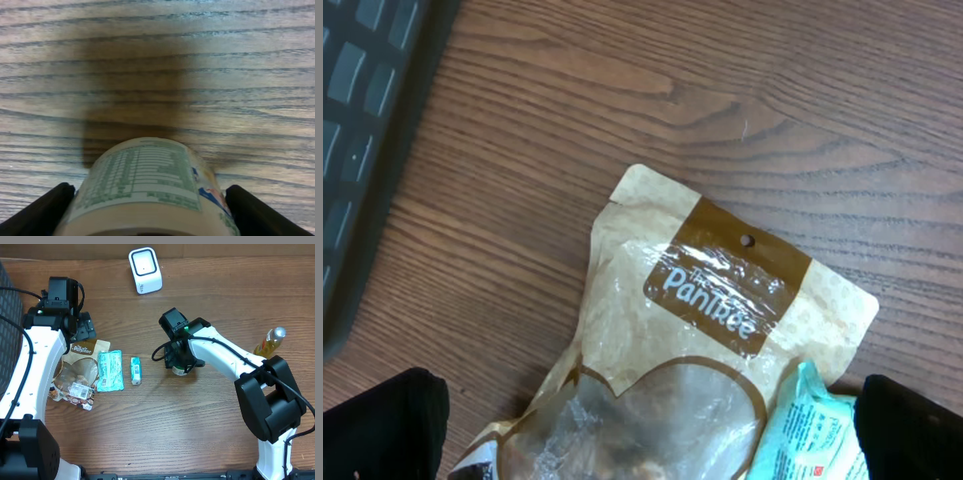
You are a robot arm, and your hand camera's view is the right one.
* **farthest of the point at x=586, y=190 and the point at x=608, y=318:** The point at x=586, y=190
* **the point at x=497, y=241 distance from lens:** 26.2cm
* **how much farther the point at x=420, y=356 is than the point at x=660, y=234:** 4.4cm
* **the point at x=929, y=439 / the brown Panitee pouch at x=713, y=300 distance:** 15.2cm
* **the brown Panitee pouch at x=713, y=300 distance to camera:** 22.4cm
